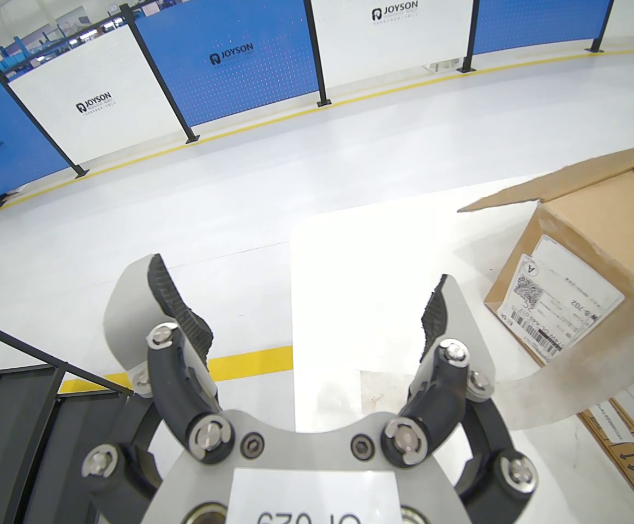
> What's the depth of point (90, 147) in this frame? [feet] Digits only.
8
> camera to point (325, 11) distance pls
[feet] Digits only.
7
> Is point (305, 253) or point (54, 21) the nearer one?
point (305, 253)
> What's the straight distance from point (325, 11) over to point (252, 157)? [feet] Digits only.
5
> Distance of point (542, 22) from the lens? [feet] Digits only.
8
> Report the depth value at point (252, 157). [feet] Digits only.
7
